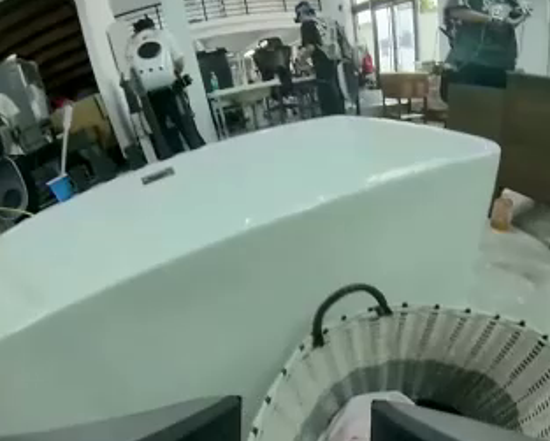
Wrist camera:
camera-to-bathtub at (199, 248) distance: 11 inches.
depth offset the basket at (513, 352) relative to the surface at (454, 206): -6 inches.
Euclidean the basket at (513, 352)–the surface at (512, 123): 47 inches.
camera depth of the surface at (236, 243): 12 inches.
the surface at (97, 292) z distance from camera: 10 inches.
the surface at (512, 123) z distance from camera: 37 inches.
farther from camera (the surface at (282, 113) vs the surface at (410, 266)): The surface at (282, 113).
